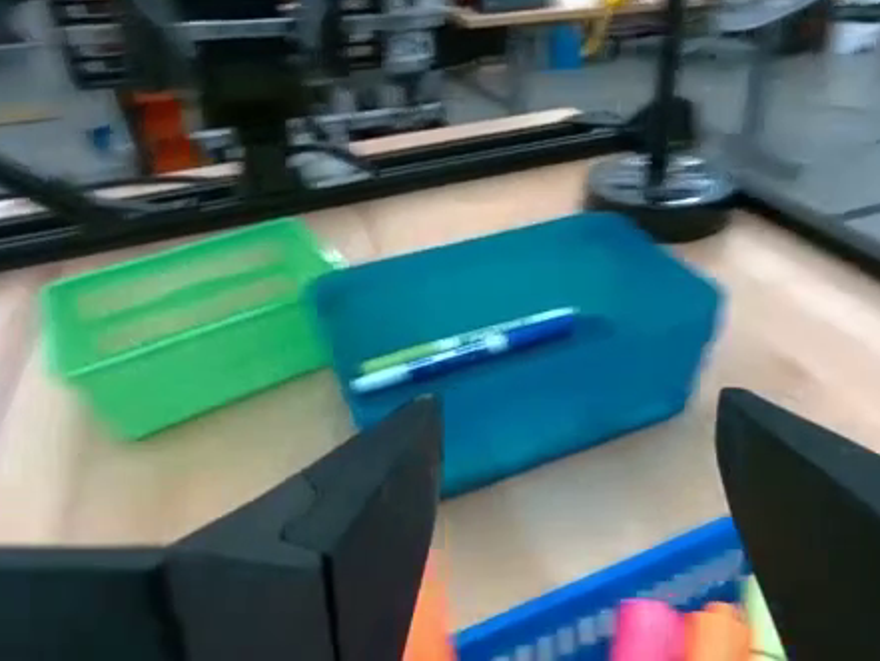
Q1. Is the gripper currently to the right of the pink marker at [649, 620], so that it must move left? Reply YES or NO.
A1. NO.

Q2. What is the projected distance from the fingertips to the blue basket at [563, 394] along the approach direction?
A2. Approx. 158 mm.

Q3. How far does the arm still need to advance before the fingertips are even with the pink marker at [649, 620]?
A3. Approx. 48 mm.

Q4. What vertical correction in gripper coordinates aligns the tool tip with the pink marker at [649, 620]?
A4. Down by 97 mm.

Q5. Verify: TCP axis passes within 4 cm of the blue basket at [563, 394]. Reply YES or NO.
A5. NO.

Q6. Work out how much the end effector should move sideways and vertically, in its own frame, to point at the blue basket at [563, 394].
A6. Right by 12 mm, then down by 83 mm.

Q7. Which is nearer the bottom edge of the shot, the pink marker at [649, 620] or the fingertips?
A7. The pink marker at [649, 620].

